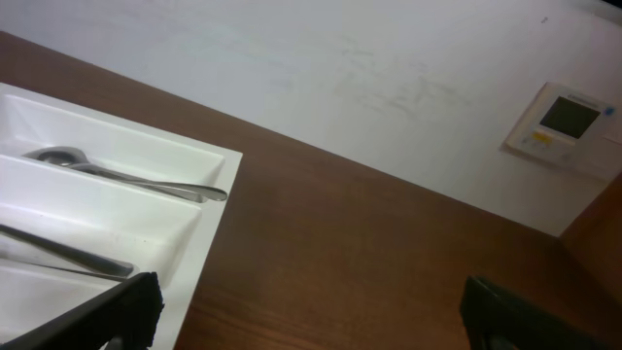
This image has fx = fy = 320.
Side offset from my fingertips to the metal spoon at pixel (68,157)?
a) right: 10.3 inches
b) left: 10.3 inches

b) left: 10.3 inches

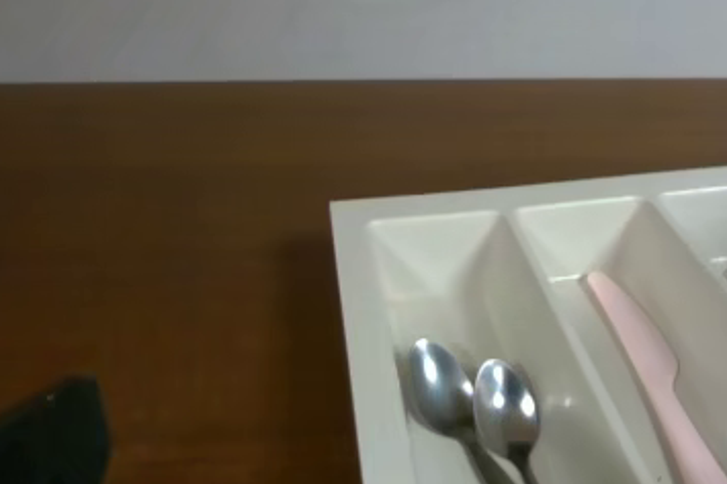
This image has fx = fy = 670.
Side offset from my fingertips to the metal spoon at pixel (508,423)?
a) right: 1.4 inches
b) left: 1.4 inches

a) right: 1.4 inches

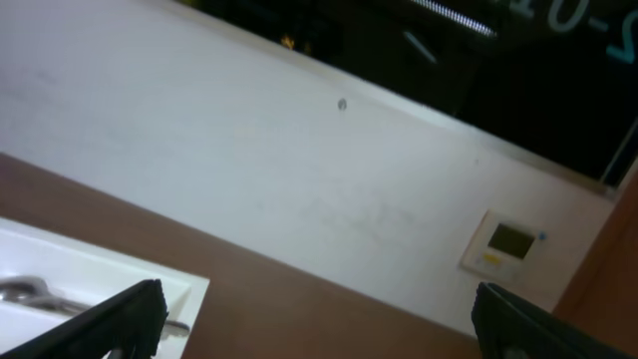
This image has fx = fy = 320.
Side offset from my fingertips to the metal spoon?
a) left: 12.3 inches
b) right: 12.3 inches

a) left: 12.3 inches

